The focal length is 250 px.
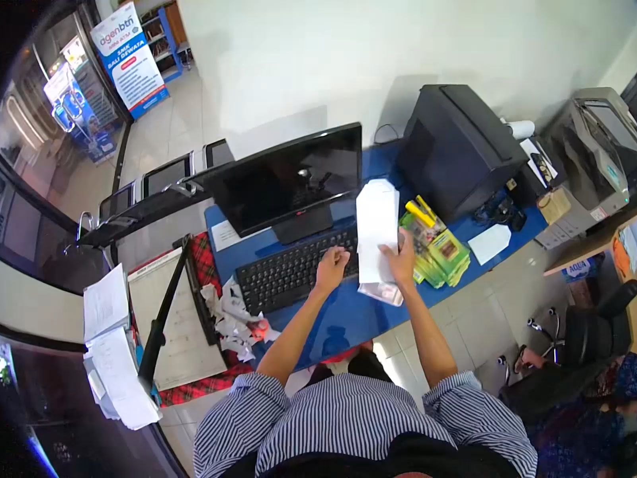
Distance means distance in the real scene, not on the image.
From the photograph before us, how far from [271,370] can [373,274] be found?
33.1cm

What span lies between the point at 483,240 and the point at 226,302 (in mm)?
859

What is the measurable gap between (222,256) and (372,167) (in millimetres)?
646

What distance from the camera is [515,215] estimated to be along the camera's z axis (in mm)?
714

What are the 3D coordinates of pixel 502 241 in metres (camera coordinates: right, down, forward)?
(0.663, 0.008, 0.706)

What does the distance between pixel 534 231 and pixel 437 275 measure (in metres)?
0.587

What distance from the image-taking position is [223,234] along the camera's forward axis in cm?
74.7

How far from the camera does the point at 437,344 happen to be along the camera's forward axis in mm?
390

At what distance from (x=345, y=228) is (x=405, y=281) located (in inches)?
11.49

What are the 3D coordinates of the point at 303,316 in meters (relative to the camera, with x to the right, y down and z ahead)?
(-0.031, 0.150, 0.461)

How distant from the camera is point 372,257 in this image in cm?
58.6

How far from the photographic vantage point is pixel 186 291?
26.13 inches

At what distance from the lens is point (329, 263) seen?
0.543 meters

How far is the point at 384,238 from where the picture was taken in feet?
1.933

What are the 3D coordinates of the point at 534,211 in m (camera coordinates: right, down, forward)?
(0.894, -0.124, 0.723)

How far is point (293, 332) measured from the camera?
1.423 ft

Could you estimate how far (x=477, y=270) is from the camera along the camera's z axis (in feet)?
2.277

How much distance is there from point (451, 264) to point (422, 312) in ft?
0.845
